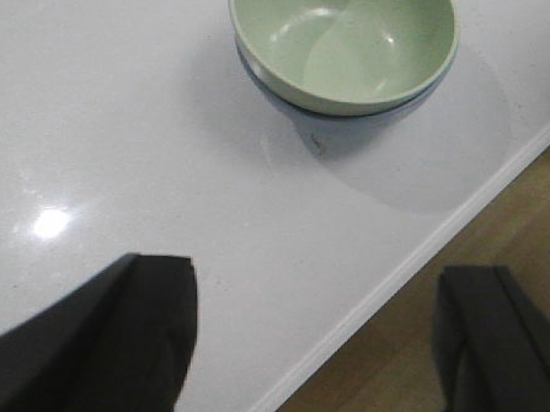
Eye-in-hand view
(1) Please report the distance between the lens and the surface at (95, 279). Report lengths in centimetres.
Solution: 10.3 centimetres
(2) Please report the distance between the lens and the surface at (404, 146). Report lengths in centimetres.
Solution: 38.5 centimetres
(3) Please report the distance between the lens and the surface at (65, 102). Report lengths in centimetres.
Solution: 42.3 centimetres
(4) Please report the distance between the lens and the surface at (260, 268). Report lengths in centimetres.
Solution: 36.5 centimetres
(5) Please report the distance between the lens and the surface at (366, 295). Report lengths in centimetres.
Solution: 35.3 centimetres
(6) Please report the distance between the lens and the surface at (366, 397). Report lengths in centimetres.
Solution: 108.8 centimetres
